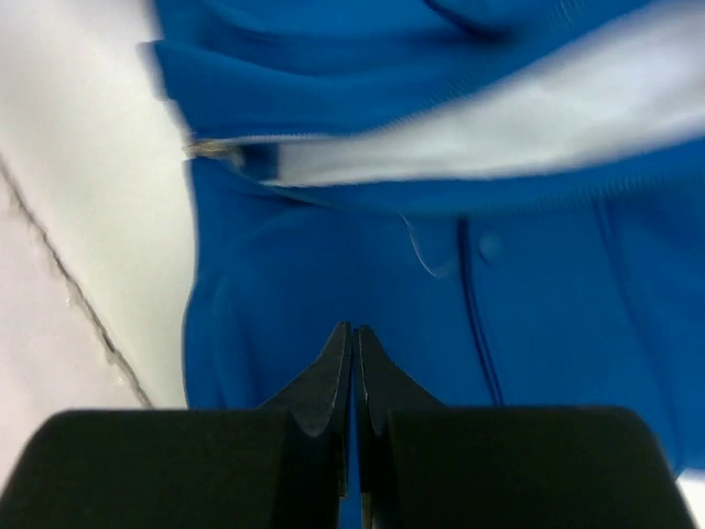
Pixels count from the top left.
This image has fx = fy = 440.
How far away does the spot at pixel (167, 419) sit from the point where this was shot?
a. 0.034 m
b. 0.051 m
a. 0.034 m
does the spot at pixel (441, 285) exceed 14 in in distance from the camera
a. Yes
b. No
b. No
